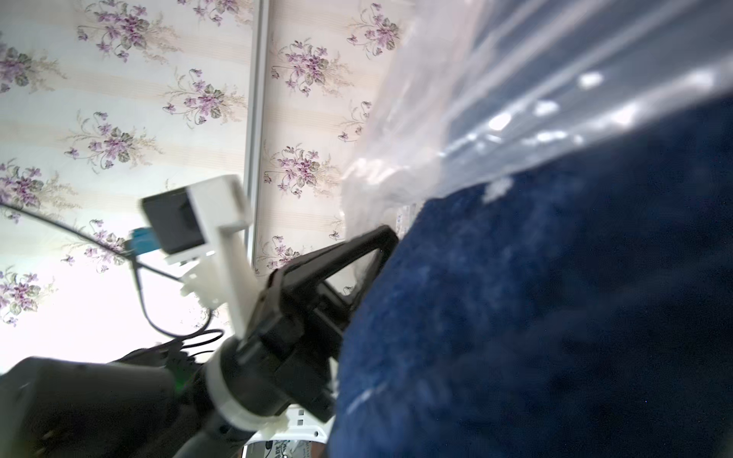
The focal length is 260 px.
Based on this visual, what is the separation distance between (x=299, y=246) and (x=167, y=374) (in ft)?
1.651

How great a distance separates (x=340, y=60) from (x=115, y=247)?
65.0 cm

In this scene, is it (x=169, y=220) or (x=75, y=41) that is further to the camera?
(x=75, y=41)

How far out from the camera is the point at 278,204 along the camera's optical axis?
0.624 metres

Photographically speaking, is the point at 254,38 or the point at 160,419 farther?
the point at 254,38

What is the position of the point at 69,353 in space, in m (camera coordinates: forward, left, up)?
(0.574, 0.668, -0.263)

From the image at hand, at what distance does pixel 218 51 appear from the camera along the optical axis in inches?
22.66

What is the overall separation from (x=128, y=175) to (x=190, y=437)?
25.00 inches

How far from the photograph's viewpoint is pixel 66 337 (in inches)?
22.47

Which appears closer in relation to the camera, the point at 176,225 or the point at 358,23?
the point at 176,225

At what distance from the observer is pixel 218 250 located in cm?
14.3

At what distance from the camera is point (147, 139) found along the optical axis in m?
0.569

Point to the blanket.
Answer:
(556, 317)

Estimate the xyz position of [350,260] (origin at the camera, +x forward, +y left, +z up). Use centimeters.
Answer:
(16.8, 1.1, -2.0)

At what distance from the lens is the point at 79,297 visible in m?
0.569

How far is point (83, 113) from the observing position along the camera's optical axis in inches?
21.40

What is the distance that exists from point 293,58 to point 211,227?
23.54 inches

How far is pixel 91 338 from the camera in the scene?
22.81 inches
